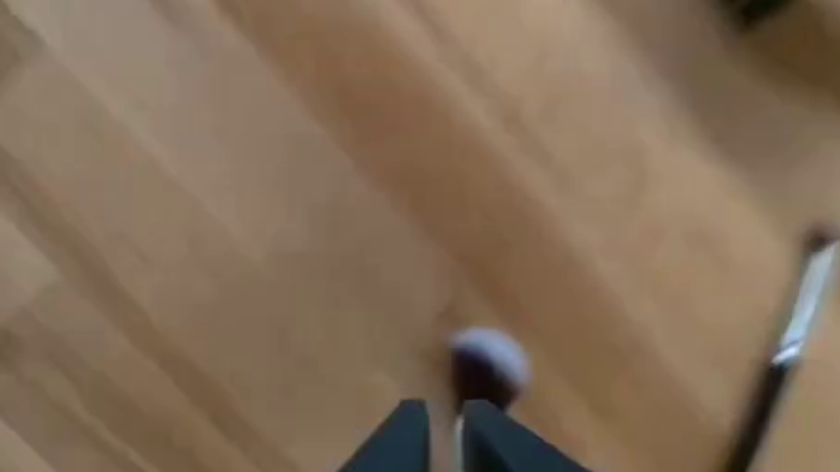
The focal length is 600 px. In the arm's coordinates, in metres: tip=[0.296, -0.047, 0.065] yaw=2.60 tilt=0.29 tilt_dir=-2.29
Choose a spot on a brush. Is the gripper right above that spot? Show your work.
Brush: pixel (487, 367)
Going straight down, the gripper lands at: (414, 360)
Error right in the picture ≈ 0.023 m
Error up in the picture ≈ -0.003 m
Picture right, in the arm's axes = (cos(yaw), sin(yaw)) = (cos(2.60), sin(2.60)) = (-0.857, 0.516)
Picture up, in the arm's axes = (-sin(yaw), cos(yaw)) = (-0.516, -0.857)
Move = error right · picture right + error up · picture up = 0.023 · (-0.857, 0.516) + (-0.003) · (-0.516, -0.857) = (-0.018, 0.014) m
Target = tip + move = (0.296, -0.047) + (-0.018, 0.014) = (0.278, -0.033) m
Distance to move = √((-0.018)² + 0.014²) = 0.023 m
Lined up (within 0.02 m)? 0.023 ≥ 0.02, so no
